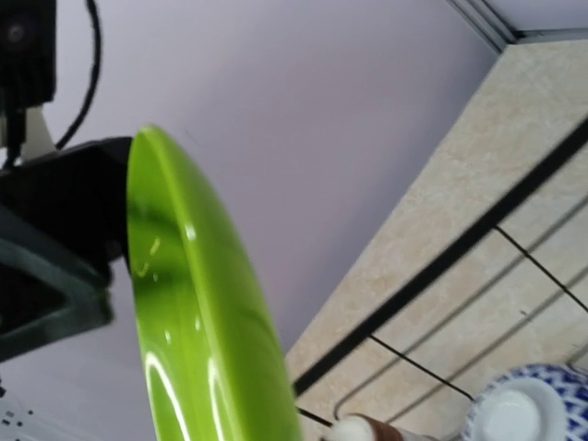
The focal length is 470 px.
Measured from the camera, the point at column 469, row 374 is 41 cm away.
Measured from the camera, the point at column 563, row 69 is 52 cm away.
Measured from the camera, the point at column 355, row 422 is 33 cm away.
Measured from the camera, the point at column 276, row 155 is 67 cm away.
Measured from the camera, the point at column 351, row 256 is 74 cm away.
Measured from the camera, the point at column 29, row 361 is 65 cm away.
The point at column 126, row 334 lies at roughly 68 cm from the camera.
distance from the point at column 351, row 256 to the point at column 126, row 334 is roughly 37 cm
